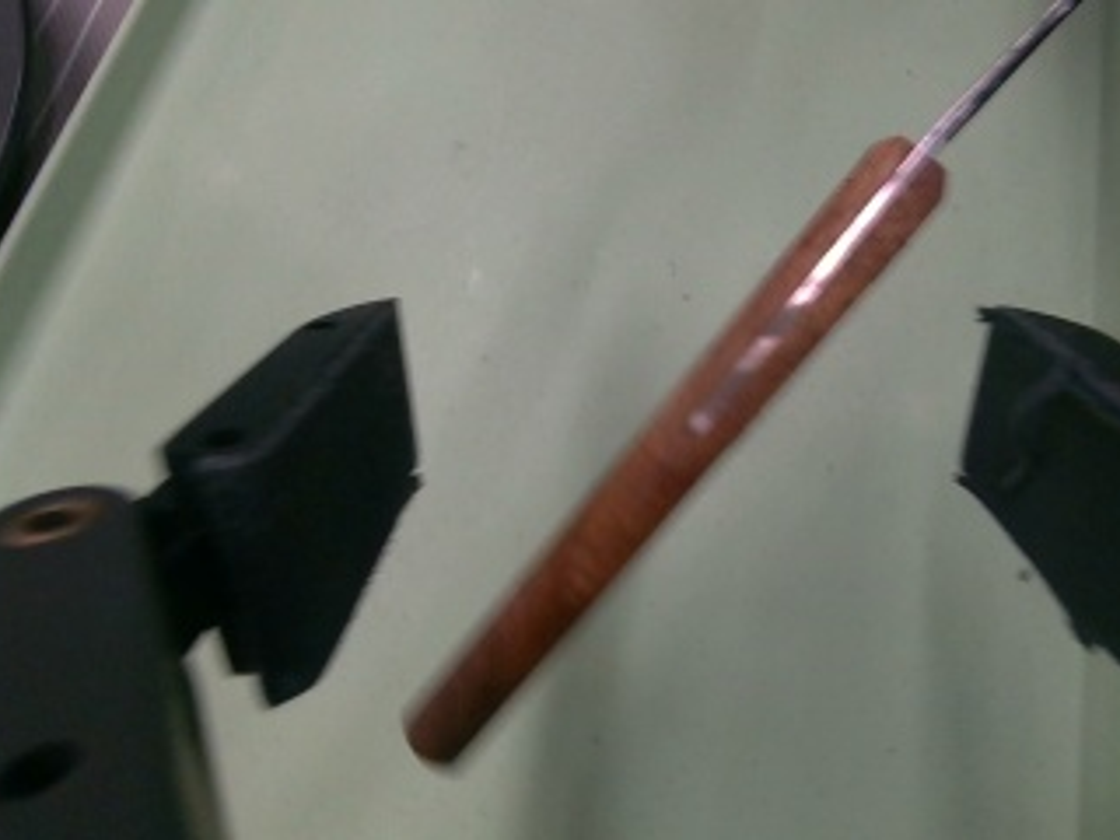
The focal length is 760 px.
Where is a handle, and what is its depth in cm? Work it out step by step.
Position in the image: (687, 435)
Opposite edges: (428, 758), (922, 154)
Size in pixels = sqrt((922 - 428)**2 + (758 - 154)**2) = 780 px
Physical size ~ 9.9 cm
Distance from the camera = focal length * physical size / size in pixels = 760 * 9.9 / 780 = 9.6 cm
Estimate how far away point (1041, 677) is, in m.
0.16
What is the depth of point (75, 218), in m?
0.18
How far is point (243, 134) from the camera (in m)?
0.20
